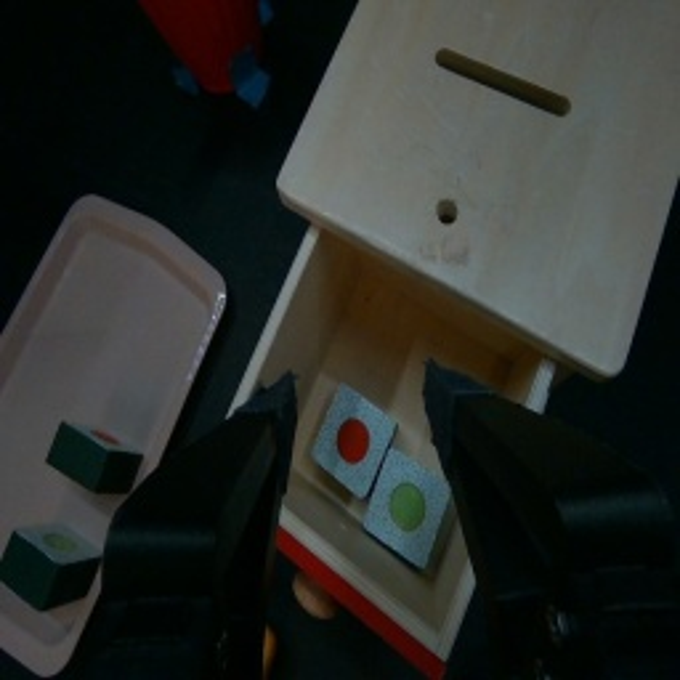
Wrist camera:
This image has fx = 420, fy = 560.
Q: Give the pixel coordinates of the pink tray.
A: (x=120, y=296)
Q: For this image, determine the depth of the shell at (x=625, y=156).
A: I can't spot any shell.
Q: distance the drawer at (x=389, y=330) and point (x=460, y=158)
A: Estimated: 10.5 cm.
